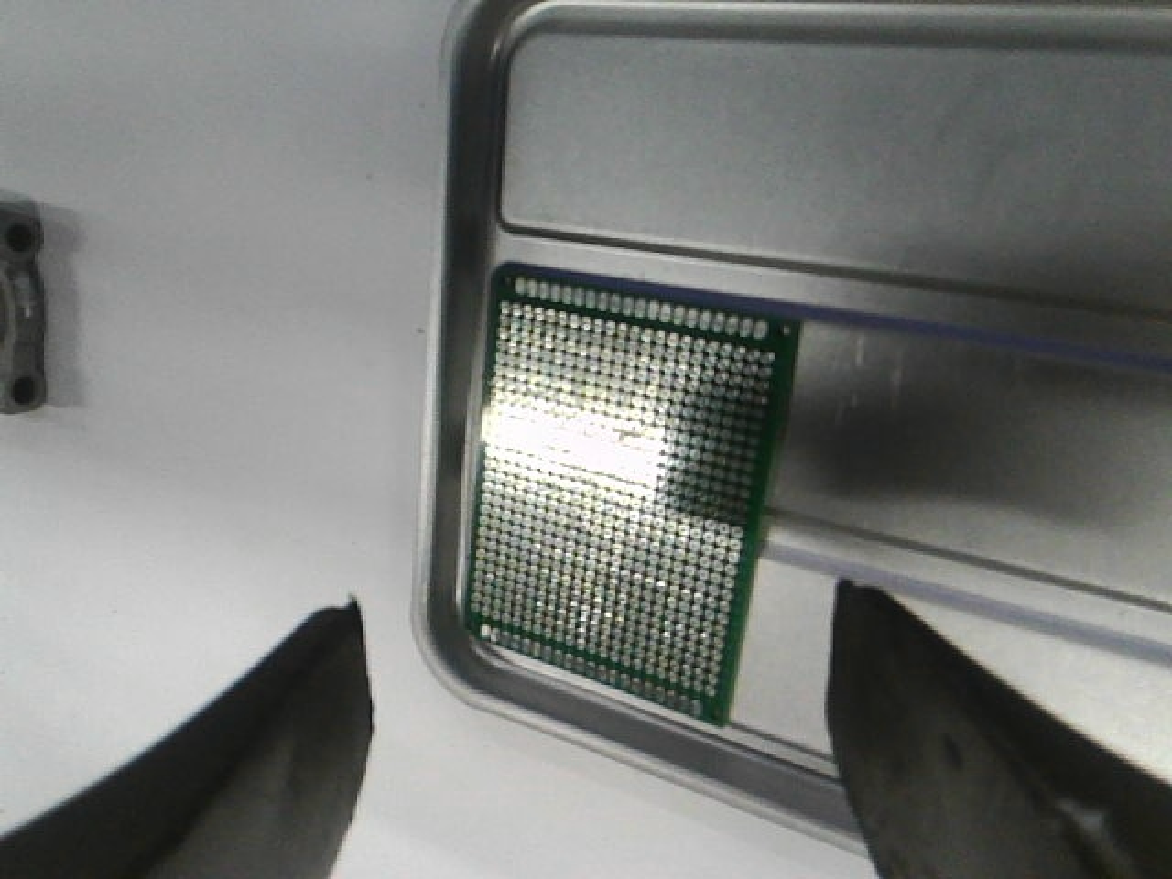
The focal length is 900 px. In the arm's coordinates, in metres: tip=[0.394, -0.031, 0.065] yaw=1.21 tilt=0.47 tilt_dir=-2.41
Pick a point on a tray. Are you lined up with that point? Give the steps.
Tray: at (453, 367)
Spot straight below the gripper: (724, 546)
Gap right in the image: about -0.056 m
Gap up in the image: about 0.033 m
Image right, in the arm's axes = (cos(yaw), sin(yaw)) = (cos(1.21), sin(1.21)) = (0.353, 0.936)
Image up, in the arm's axes = (-sin(yaw), cos(yaw)) = (-0.936, 0.353)
Move = gap right * image right + gap up * image up = -0.056 * (0.353, 0.936) + 0.033 * (-0.936, 0.353) = (-0.051, -0.041) m
Target = tip + move = (0.394, -0.031) + (-0.051, -0.041) = (0.343, -0.072) m
Length of the move = sqrt((-0.051)^2 + (-0.041)^2) = 0.065 m
Lined up (within 0.02 m)? 0.065 >= 0.02, so no
